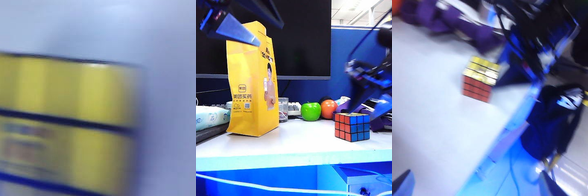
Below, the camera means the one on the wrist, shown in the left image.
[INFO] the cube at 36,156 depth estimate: 10.2 cm
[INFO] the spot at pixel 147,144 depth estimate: 15.4 cm
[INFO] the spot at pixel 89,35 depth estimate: 16.2 cm
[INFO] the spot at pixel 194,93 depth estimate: 15.2 cm
